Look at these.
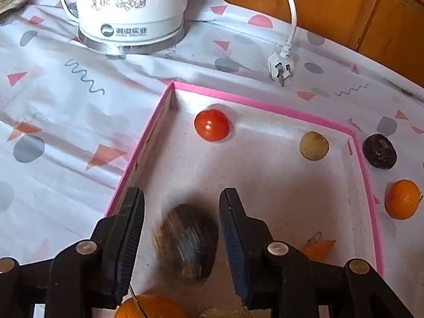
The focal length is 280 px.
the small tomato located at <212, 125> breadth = 2.9cm
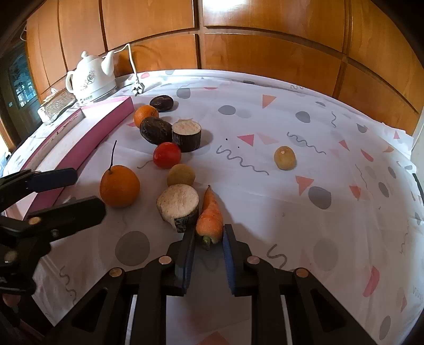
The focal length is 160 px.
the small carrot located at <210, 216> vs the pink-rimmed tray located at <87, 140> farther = The pink-rimmed tray
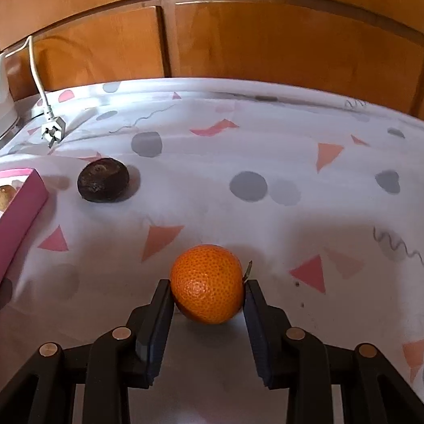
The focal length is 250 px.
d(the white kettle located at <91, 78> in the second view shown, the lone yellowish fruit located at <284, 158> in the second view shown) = 53.6cm
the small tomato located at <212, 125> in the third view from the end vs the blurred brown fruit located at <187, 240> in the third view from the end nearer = The blurred brown fruit
